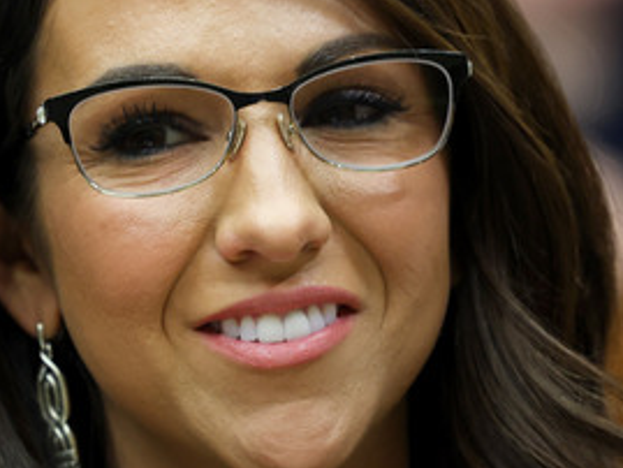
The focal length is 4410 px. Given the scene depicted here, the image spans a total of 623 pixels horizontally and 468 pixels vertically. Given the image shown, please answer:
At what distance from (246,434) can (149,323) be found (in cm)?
10

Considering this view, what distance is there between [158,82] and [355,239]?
15 centimetres

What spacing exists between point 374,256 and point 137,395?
0.57ft

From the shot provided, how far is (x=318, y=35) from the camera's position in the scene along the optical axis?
102 inches

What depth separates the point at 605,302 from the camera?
2987 mm

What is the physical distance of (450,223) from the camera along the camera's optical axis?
113 inches

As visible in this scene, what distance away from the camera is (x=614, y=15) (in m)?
6.51

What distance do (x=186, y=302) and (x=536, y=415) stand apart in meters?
0.40

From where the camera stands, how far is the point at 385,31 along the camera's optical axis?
8.70ft

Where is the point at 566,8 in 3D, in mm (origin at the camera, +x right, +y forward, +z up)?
(341, 5925, 303)

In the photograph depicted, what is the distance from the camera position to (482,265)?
2877mm

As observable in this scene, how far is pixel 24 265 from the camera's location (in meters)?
2.92

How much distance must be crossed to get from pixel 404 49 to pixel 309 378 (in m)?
0.24

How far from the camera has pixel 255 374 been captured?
2519 mm

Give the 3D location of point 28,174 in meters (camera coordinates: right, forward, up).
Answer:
(-0.18, 2.79, 0.04)

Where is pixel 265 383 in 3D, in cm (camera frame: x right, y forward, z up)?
(-3, 252, -9)

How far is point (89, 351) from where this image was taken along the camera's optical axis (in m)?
2.70

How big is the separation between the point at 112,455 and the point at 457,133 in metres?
0.33
